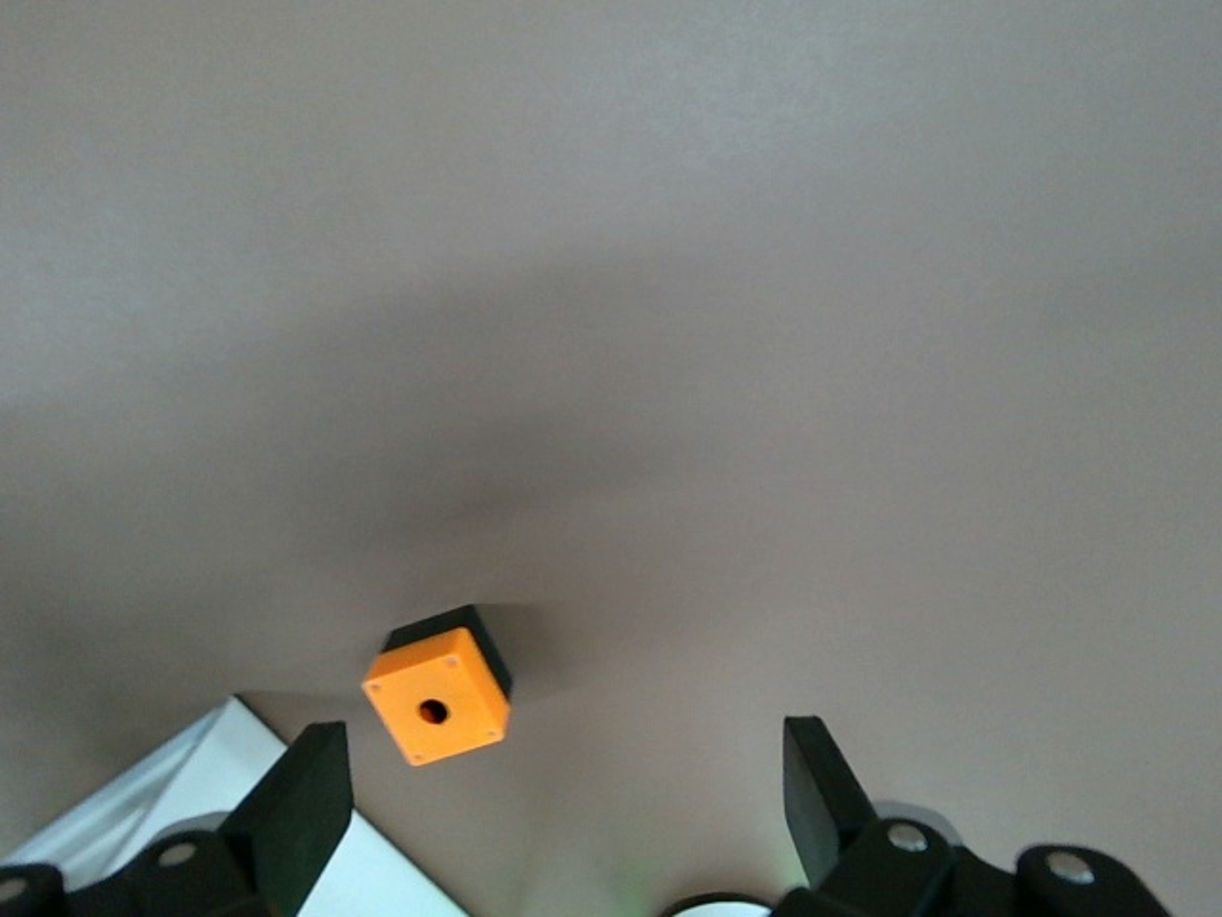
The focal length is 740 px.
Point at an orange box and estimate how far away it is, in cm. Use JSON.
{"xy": [440, 682], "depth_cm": 49.8}
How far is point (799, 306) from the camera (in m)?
0.469
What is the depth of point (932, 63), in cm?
41.9
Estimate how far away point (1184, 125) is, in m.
0.428
